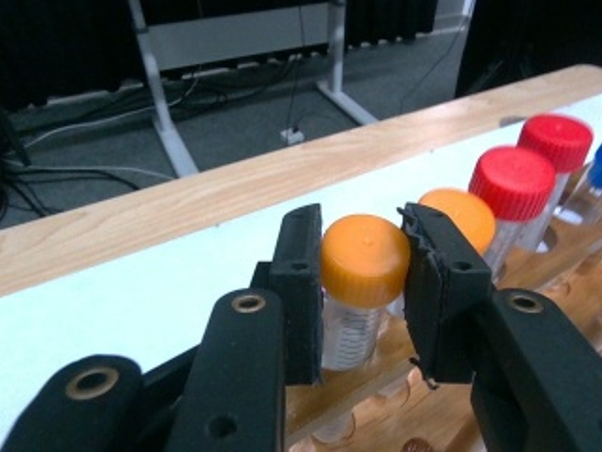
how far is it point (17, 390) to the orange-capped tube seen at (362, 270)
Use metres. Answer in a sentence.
A straight line from point (17, 390) to the orange-capped tube seen at (362, 270) would be 0.202 m long.
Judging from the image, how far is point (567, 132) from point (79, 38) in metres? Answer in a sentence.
The direct distance between point (567, 132) and point (79, 38) works out to 2.061 m.
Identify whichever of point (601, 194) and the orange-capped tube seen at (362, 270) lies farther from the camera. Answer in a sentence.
Of the two, point (601, 194) and the orange-capped tube seen at (362, 270), the farther is point (601, 194).
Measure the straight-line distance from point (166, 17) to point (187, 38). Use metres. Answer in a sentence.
As the crow flies, point (166, 17) to point (187, 38) is 0.353 m.
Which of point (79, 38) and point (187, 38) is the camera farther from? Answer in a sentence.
Comparing point (187, 38) and point (79, 38), the more distant object is point (79, 38).
